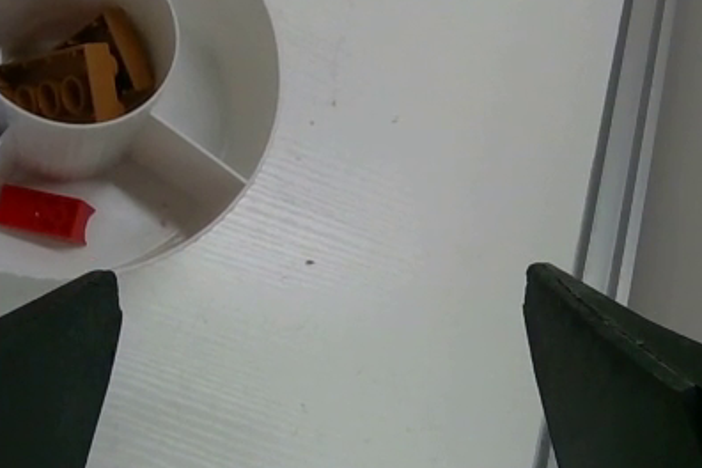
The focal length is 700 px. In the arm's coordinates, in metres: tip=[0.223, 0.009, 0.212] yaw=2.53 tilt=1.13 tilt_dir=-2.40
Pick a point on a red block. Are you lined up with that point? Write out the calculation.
Red block: at (29, 211)
Going straight down, the gripper lands at: (163, 313)
Gap right in the picture ≈ -0.059 m
Gap up in the picture ≈ 0.038 m
Picture right, in the arm's axes = (cos(yaw), sin(yaw)) = (cos(2.53), sin(2.53)) = (-0.819, 0.574)
Picture up, in the arm's axes = (-sin(yaw), cos(yaw)) = (-0.574, -0.819)
Move = gap right × picture right + gap up × picture up = -0.059 × (-0.819, 0.574) + 0.038 × (-0.574, -0.819) = (0.027, -0.065) m
New position = tip + move = (0.223, 0.009) + (0.027, -0.065) = (0.250, -0.056) m
Distance to move = √(0.027² + (-0.065)²) = 0.070 m
Lined up (within 0.02 m)? 0.070 ≥ 0.02, so no
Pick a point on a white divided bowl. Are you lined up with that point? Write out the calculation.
White divided bowl: at (194, 151)
Going straight down, the gripper lands at: (163, 313)
Gap right in the picture ≈ -0.007 m (measured parallel to the ground, though from here the point appears right of the landing spot)
Gap up in the picture ≈ 0.053 m
Picture right, in the arm's axes = (cos(yaw), sin(yaw)) = (cos(2.53), sin(2.53)) = (-0.819, 0.574)
Picture up, in the arm's axes = (-sin(yaw), cos(yaw)) = (-0.574, -0.819)
Move = gap right × picture right + gap up × picture up = -0.007 × (-0.819, 0.574) + 0.053 × (-0.574, -0.819) = (-0.025, -0.047) m
New position = tip + move = (0.223, 0.009) + (-0.025, -0.047) = (0.198, -0.038) m
Distance to move = √((-0.025)² + (-0.047)²) = 0.053 m
Lined up (within 0.02 m)? 0.053 ≥ 0.02, so no
